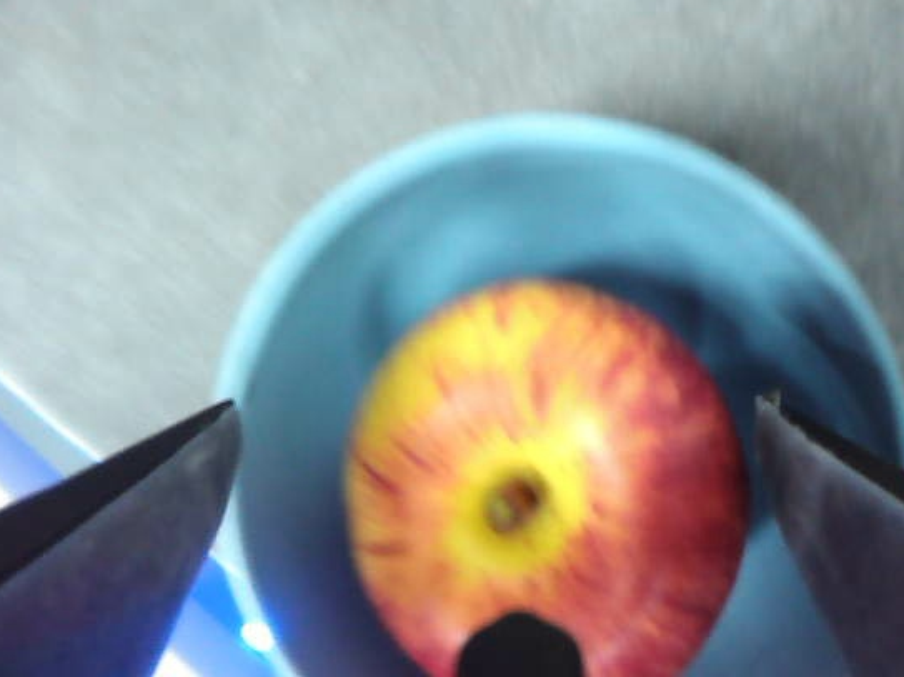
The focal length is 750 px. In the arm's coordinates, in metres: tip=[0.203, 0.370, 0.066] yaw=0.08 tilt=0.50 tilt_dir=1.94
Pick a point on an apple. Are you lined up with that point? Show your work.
Apple: pixel (546, 486)
Spot straight below the gripper: (508, 420)
Error right in the picture ≈ 0.008 m
Error up in the picture ≈ -0.009 m
Picture right, in the arm's axes = (cos(yaw), sin(yaw)) = (cos(0.08), sin(0.08)) = (0.997, 0.080)
Picture up, in the arm's axes = (-sin(yaw), cos(yaw)) = (-0.080, 0.997)
Move = error right × picture right + error up × picture up = 0.008 × (0.997, 0.080) + (-0.009) × (-0.080, 0.997) = (0.009, -0.008) m
Target = tip + move = (0.203, 0.370) + (0.009, -0.008) = (0.212, 0.362) m
Length of the move = √(0.009² + (-0.008)²) = 0.012 m
Lined up (within 0.02 m)? 0.012 < 0.02, so yes
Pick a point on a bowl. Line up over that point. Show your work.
Bowl: pixel (338, 270)
Spot straight below the gripper: (508, 420)
Error right in the picture ≈ -0.034 m
Error up in the picture ≈ 0.028 m
Picture right, in the arm's axes = (cos(yaw), sin(yaw)) = (cos(0.08), sin(0.08)) = (0.997, 0.080)
Picture up, in the arm's axes = (-sin(yaw), cos(yaw)) = (-0.080, 0.997)
Move = error right × picture right + error up × picture up = -0.034 × (0.997, 0.080) + 0.028 × (-0.080, 0.997) = (-0.036, 0.025) m
Target = tip + move = (0.203, 0.370) + (-0.036, 0.025) = (0.167, 0.395) m
Length of the move = √((-0.036)² + 0.025²) = 0.044 m
Lined up to begin with (within 0.02 m)? 0.044 ≥ 0.02, so no
